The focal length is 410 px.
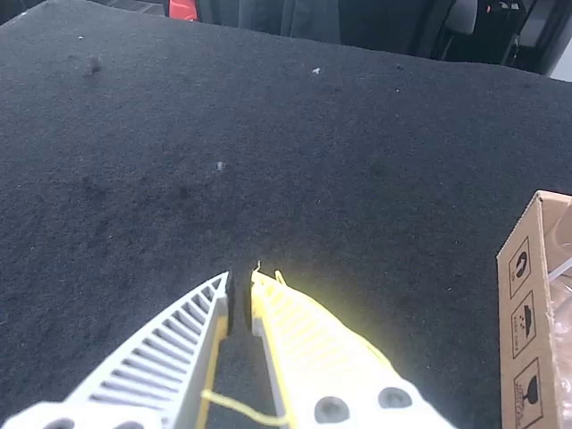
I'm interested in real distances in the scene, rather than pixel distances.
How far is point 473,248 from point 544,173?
0.365ft

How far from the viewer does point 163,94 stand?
402 millimetres

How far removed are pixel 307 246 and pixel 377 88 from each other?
21.3 centimetres

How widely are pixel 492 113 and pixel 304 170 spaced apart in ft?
0.65

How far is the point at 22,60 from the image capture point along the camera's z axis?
451 mm

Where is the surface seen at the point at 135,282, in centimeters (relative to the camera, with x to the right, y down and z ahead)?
(-8.8, 4.6, 25.5)

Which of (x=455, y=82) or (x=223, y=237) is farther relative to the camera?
(x=455, y=82)

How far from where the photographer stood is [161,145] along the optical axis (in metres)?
0.35

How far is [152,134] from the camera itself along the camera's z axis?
358mm

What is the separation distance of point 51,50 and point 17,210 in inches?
10.08

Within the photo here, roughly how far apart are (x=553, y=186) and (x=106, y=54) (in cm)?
45.7

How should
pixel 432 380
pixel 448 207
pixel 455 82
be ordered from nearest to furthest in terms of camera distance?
pixel 432 380 → pixel 448 207 → pixel 455 82

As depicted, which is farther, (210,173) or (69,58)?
(69,58)

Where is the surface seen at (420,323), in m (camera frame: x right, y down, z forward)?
(0.086, 0.068, 0.241)

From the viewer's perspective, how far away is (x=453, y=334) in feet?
0.78

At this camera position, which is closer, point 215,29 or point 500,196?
point 500,196

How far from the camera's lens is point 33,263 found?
266 mm

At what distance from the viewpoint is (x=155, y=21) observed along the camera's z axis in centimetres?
51.3

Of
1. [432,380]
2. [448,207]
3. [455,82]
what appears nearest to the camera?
[432,380]

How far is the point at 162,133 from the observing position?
35.9 centimetres

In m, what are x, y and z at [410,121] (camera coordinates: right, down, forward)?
(0.124, -0.081, 0.374)

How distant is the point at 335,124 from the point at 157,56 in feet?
0.73

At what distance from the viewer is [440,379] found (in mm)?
220
